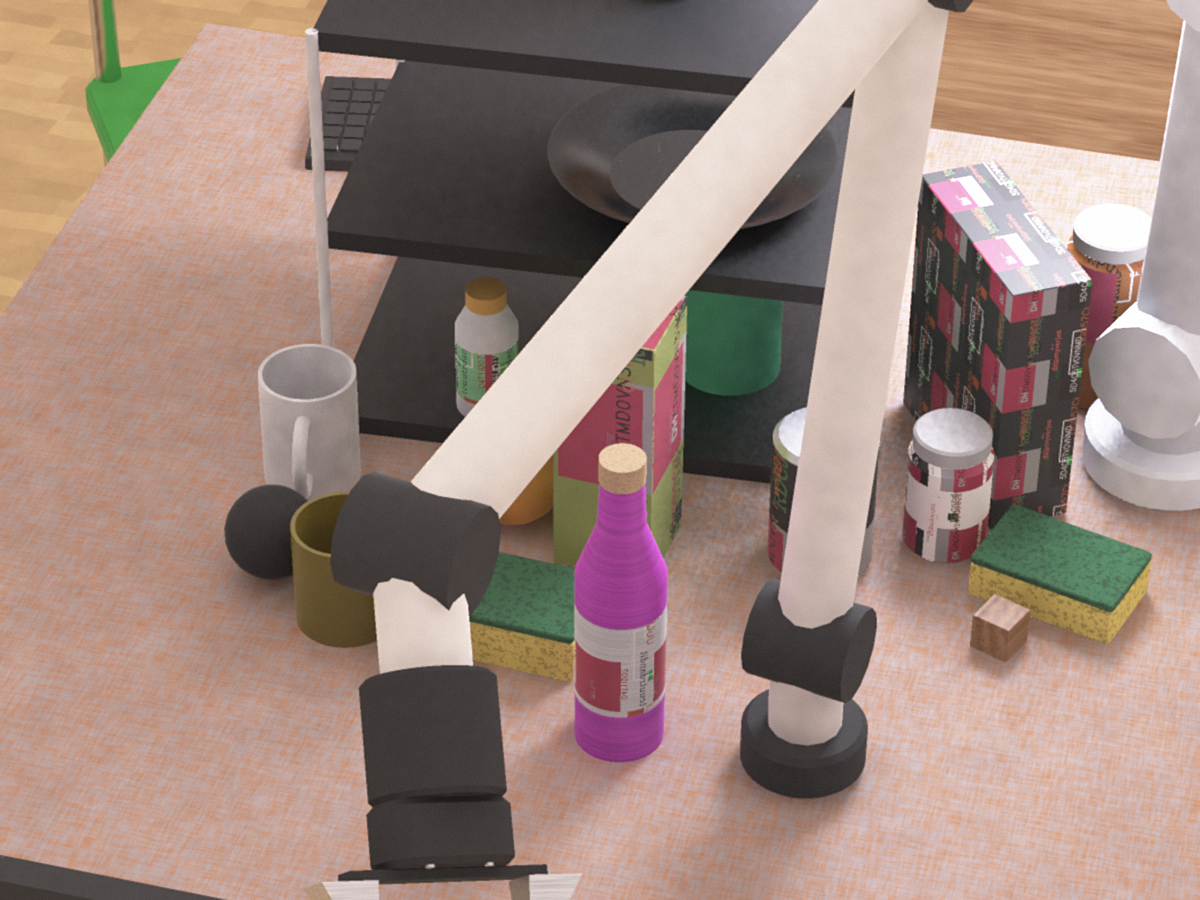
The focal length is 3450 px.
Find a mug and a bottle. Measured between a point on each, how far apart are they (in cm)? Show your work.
Mug: pixel (310, 420), depth ≈ 245.3 cm
Bottle: pixel (620, 619), depth ≈ 220.6 cm
Offset across the image ≈ 25.4 cm
Depth offset = 245.3 - 220.6 = 24.7 cm
Distance = √(offset across the image² + depth offset²) = √(25.4² + 24.7²) = 35.4 cm
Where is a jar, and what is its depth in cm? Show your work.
Position in the image: (948, 485)
Edges: (942, 562), (954, 408)
Apparent size = √((954 - 942)² + (562 - 408)²) = 154 px
Real size ≈ 11.0 cm
Distance = focal length × real size / apparent size = 3450 × 11.0 / 154 = 246.4 cm
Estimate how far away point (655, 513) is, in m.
2.399
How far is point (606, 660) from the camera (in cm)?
222.9
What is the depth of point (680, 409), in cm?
240.5
